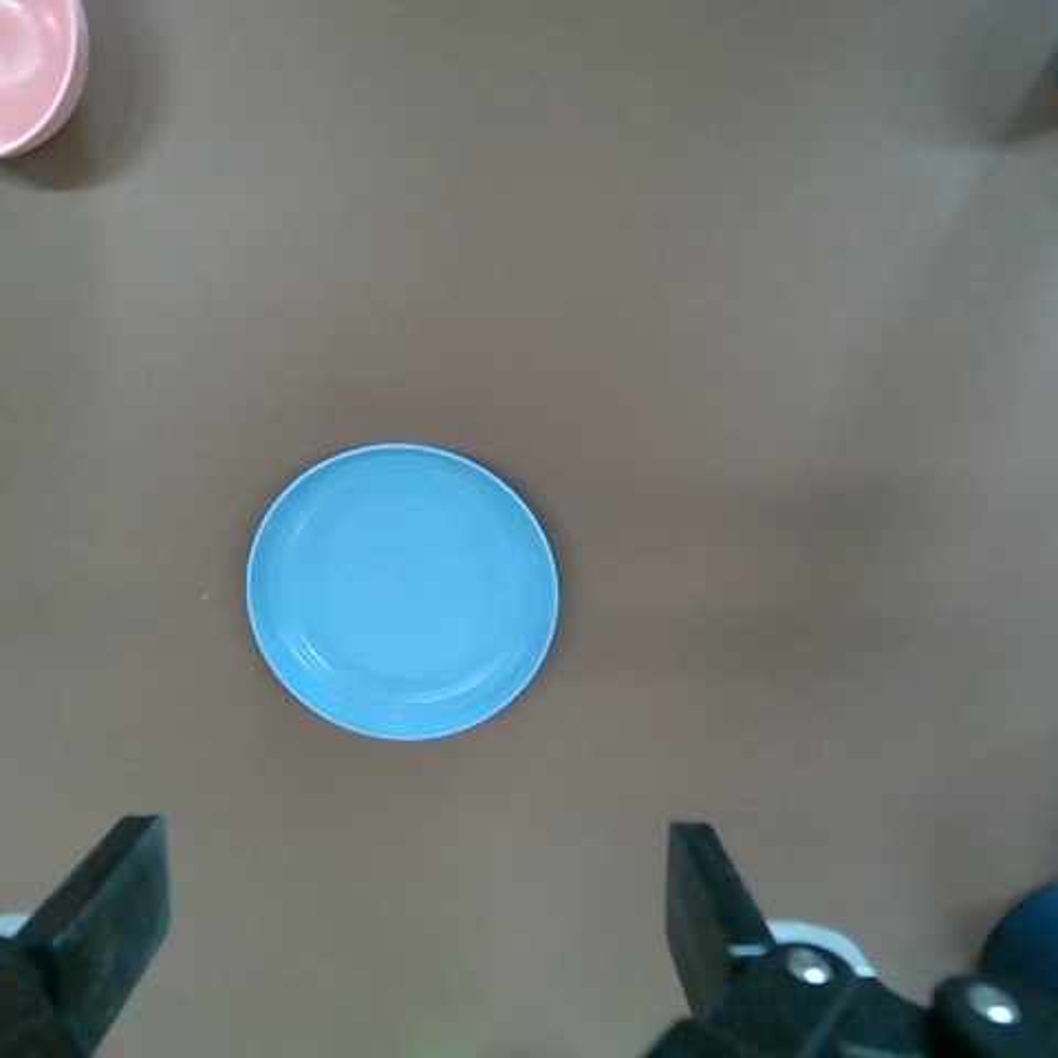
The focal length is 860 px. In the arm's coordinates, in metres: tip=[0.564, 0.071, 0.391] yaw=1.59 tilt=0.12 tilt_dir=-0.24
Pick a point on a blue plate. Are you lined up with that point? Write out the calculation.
Blue plate: pixel (402, 589)
Spot straight below the gripper: (476, 487)
Gap right in the picture ~ -0.049 m
Gap up in the picture ~ -0.068 m
Picture right, in the arm's axes = (cos(yaw), sin(yaw)) = (cos(1.59), sin(1.59)) = (-0.019, 1.000)
Picture up, in the arm's axes = (-sin(yaw), cos(yaw)) = (-1.000, -0.019)
Move = gap right * picture right + gap up * picture up = -0.049 * (-0.019, 1.000) + (-0.068) * (-1.000, -0.019) = (0.069, -0.048) m
Target = tip + move = (0.564, 0.071) + (0.069, -0.048) = (0.633, 0.023) m
Length of the move = sqrt(0.069**2 + (-0.048)**2) = 0.084 m
Lined up (within 0.02 m)? 0.084 >= 0.02, so no
